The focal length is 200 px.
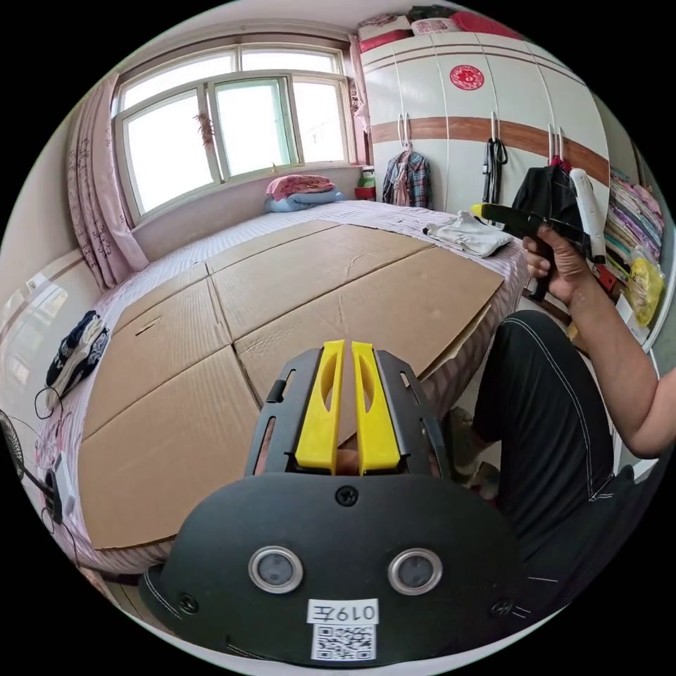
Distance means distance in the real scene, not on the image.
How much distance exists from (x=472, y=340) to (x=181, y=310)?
2.660 ft

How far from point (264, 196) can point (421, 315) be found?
7.861ft

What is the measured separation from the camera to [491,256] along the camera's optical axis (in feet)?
1.994

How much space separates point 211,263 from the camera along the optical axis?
793 millimetres

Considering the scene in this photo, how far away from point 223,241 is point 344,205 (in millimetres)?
1096

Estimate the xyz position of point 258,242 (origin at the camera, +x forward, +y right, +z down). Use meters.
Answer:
(0.896, -0.429, -0.519)

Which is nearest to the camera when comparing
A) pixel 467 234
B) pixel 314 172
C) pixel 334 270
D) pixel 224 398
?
pixel 224 398

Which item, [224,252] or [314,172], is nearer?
[224,252]

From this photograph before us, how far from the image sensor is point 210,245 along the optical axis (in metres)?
1.225

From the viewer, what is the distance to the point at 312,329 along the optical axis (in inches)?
15.02

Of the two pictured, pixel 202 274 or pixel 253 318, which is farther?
pixel 202 274

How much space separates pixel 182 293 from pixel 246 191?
1870 millimetres

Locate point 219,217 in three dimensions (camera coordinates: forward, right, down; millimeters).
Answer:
(1645, -1325, -1353)

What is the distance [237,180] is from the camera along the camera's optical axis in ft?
5.121

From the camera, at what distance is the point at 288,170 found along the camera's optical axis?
1775 mm

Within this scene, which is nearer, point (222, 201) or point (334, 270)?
point (334, 270)

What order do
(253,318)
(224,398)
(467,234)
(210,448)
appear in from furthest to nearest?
(467,234), (253,318), (224,398), (210,448)

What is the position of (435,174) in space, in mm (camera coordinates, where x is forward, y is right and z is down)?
(1551, 1025, -1836)

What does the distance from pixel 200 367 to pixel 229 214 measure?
7.241 ft

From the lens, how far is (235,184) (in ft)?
5.071

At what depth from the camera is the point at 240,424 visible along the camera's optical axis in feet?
0.821

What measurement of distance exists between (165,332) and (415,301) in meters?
0.683

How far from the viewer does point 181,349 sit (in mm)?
376
